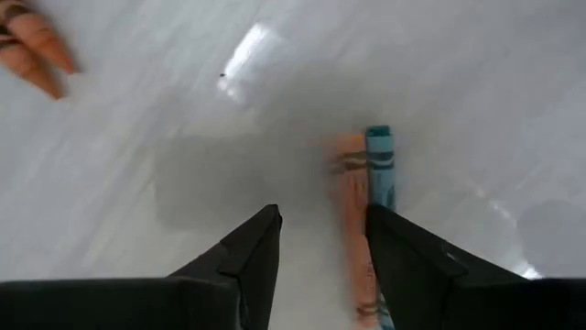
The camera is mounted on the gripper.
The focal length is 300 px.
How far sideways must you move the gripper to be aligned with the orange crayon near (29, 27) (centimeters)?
Approximately 8.0 centimeters to the left.
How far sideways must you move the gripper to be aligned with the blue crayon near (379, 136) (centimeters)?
Approximately 1.7 centimeters to the right.
